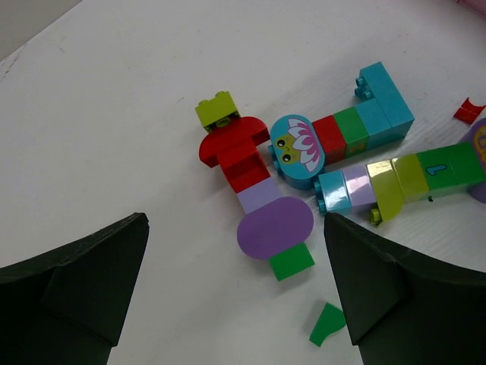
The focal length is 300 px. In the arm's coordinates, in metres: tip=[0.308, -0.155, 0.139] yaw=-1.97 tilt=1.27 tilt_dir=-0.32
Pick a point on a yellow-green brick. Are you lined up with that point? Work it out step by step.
Yellow-green brick: at (407, 167)
Spot straight below the gripper: (269, 249)
Error right in the image ≈ 0.111 m
Error up in the image ≈ 0.056 m
Image right, in the arm's axes = (cos(yaw), sin(yaw)) = (cos(-1.97), sin(-1.97)) = (-0.389, -0.921)
Image up, in the arm's axes = (-sin(yaw), cos(yaw)) = (0.921, -0.389)
Move = error right * image right + error up * image up = 0.111 * (-0.389, -0.921) + 0.056 * (0.921, -0.389) = (0.008, -0.124) m
Goal = tip + move = (0.308, -0.155) + (0.008, -0.124) = (0.316, -0.279) m
Distance to move = sqrt(0.008^2 + (-0.124)^2) = 0.124 m
Lined up (within 0.02 m)? 0.124 >= 0.02, so no
